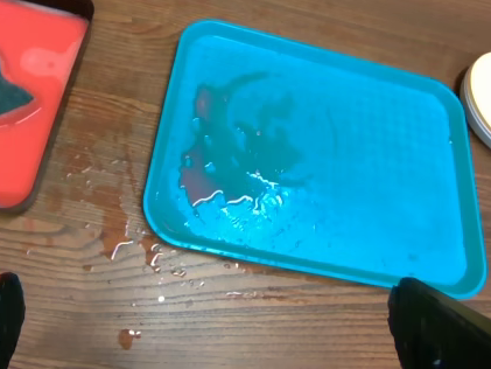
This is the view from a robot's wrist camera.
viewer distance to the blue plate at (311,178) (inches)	18.1
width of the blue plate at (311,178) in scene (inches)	16.2
